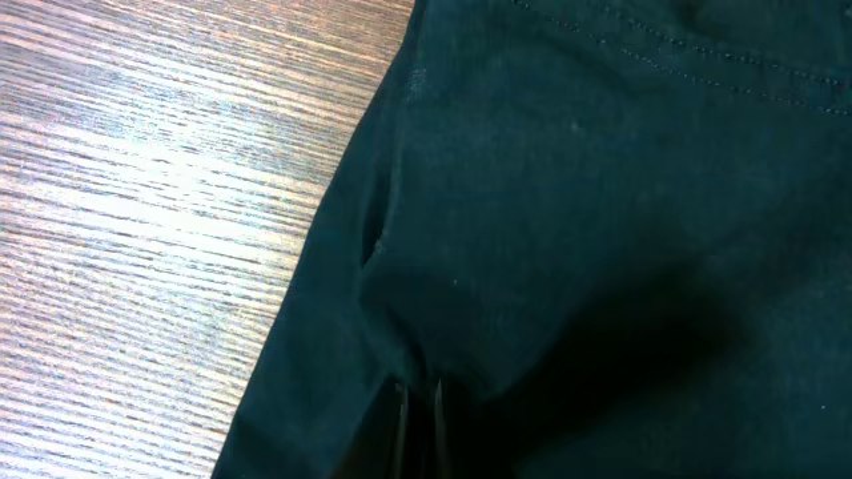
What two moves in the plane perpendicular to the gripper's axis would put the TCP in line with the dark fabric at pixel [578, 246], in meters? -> 0.040m right, 0.022m up.
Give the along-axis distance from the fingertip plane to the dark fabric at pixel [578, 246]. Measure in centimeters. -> 2.8cm.
